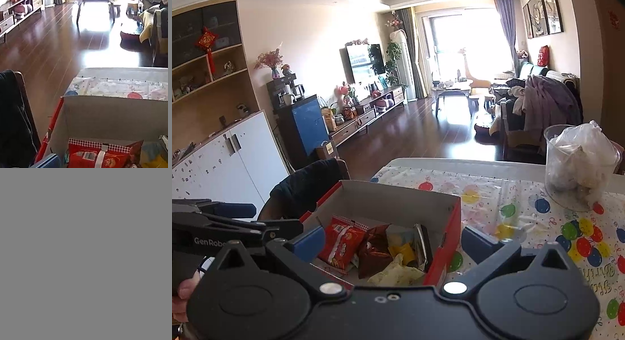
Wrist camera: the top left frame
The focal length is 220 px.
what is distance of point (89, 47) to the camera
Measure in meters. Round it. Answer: Point (89, 47) sits about 2.72 meters away.
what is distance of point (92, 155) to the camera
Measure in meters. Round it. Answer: Point (92, 155) sits about 0.33 meters away.
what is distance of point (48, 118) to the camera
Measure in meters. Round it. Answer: Point (48, 118) sits about 1.68 meters away.
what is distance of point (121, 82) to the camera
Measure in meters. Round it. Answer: Point (121, 82) sits about 0.63 meters away.
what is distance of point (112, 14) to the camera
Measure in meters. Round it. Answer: Point (112, 14) sits about 3.66 meters away.
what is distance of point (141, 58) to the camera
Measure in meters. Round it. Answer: Point (141, 58) sits about 2.41 meters away.
